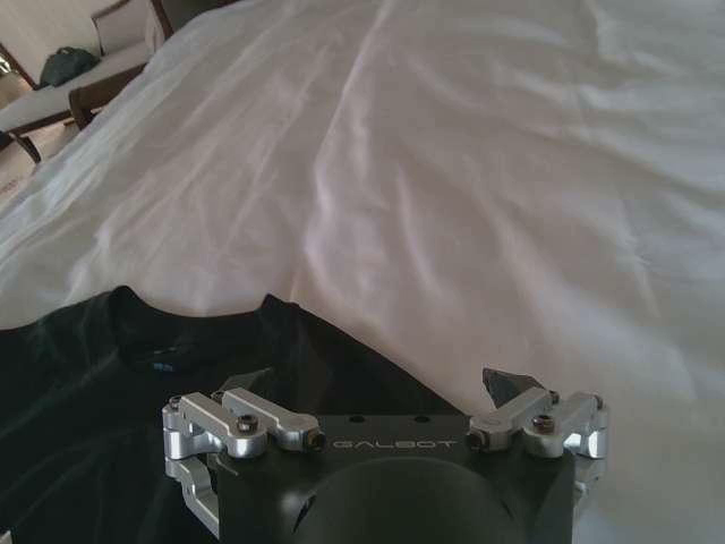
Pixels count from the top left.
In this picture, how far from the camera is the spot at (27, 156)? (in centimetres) It's roughly 342.2 cm from the lens.
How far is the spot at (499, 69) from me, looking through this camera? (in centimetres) Looks like 46.0 cm.
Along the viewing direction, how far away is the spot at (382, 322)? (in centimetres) Looks like 29.6 cm.
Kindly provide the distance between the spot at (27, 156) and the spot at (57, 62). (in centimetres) Somewhere around 89.7 cm.
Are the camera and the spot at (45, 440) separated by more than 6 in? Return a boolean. True
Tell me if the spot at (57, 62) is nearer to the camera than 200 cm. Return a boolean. False
